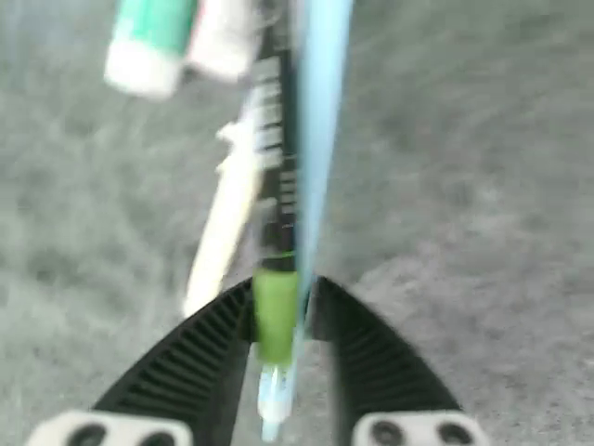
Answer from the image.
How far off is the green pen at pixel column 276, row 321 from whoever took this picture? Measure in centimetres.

11.9 cm

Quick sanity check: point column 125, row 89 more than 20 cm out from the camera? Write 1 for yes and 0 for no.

0

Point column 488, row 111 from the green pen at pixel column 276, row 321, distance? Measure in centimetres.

9.7 cm

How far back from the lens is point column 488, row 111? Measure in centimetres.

14.0 cm

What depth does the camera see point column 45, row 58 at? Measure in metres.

0.138 m

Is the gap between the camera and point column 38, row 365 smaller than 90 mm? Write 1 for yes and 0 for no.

0

